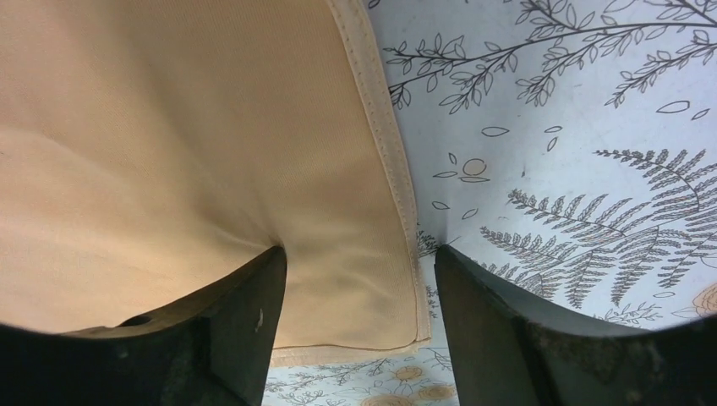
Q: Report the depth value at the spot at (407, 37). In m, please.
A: approximately 0.094 meters
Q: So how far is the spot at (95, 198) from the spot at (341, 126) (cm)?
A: approximately 9.4 centimeters
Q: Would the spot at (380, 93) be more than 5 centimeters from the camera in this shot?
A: yes
